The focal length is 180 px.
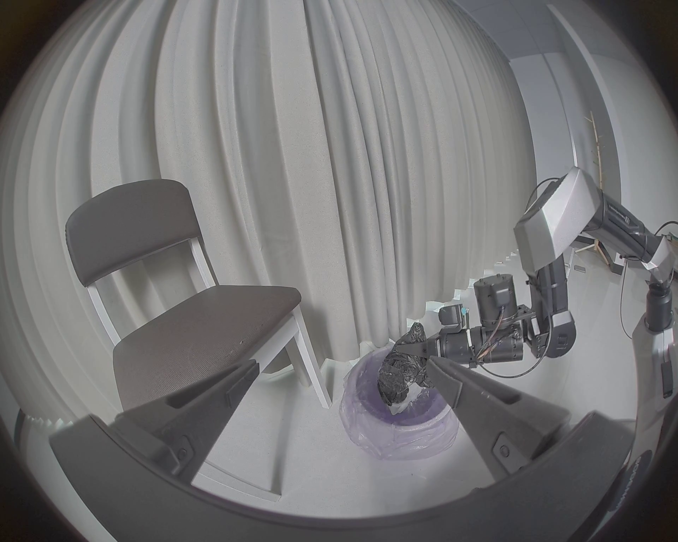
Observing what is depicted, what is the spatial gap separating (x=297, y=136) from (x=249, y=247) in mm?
353

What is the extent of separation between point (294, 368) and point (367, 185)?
63.2 cm

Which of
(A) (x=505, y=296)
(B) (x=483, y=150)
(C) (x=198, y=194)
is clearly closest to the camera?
(A) (x=505, y=296)

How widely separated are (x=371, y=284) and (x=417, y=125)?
683 millimetres

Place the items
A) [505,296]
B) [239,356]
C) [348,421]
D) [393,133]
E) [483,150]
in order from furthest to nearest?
[483,150] → [393,133] → [348,421] → [239,356] → [505,296]

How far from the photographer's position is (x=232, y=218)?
0.476m

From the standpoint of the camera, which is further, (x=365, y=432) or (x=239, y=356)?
(x=365, y=432)

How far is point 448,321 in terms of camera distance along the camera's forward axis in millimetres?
249

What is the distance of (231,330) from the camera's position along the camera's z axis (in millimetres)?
265

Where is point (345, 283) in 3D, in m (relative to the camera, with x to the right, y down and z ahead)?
(0.024, 0.036, 0.580)

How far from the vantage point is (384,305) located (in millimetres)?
669

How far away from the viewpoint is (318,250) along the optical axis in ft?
1.832

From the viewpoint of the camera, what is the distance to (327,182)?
0.479 meters

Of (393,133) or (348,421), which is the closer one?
(348,421)

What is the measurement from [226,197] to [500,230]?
1.665m

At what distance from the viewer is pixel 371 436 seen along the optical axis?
27.8cm

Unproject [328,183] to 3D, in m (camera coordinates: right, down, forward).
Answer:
(-0.026, -0.246, 0.479)

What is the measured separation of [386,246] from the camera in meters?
0.590

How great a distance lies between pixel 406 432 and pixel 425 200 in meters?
0.785

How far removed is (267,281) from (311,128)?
44.0 cm

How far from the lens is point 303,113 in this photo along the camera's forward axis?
1.354 feet

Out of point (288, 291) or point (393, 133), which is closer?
point (288, 291)

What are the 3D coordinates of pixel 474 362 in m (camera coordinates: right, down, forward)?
(0.195, 0.129, 0.206)
